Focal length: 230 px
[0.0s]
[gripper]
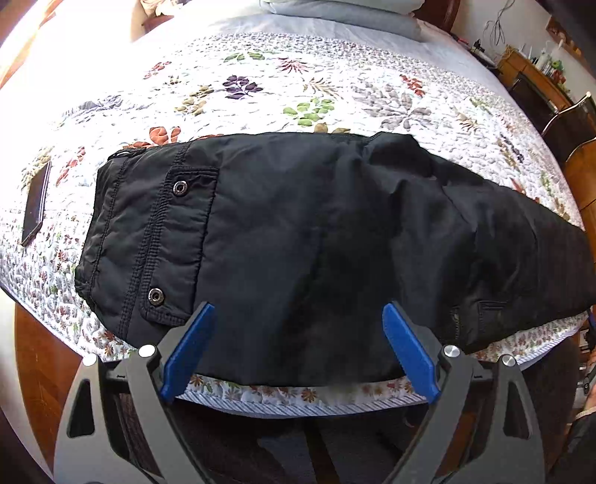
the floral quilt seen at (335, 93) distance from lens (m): 0.386
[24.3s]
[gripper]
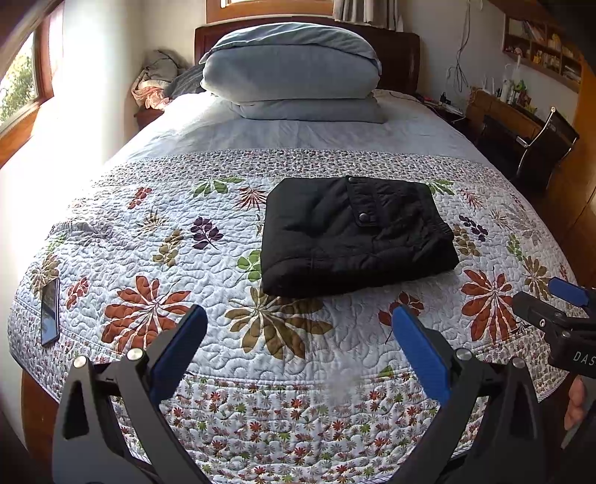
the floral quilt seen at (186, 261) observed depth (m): 0.381
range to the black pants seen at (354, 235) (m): 0.345
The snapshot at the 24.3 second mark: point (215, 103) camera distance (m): 0.905
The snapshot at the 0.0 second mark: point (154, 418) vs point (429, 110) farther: point (429, 110)
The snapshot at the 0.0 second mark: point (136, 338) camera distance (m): 0.149
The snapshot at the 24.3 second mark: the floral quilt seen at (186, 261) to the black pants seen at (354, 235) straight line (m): 0.293
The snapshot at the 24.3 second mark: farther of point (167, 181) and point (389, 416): point (167, 181)
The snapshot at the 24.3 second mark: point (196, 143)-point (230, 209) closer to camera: point (230, 209)
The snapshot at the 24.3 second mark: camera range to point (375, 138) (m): 0.765
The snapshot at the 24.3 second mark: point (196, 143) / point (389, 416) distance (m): 0.929
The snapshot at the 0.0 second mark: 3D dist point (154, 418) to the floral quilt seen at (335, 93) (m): 0.508
